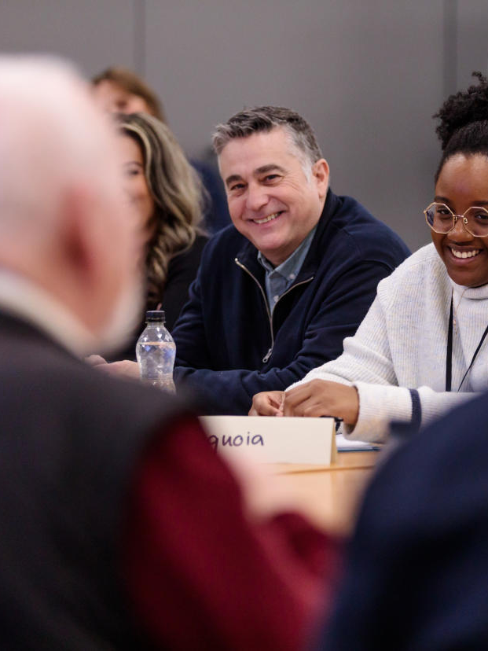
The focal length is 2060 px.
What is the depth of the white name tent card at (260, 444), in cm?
413.3
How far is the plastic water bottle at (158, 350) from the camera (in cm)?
583.2
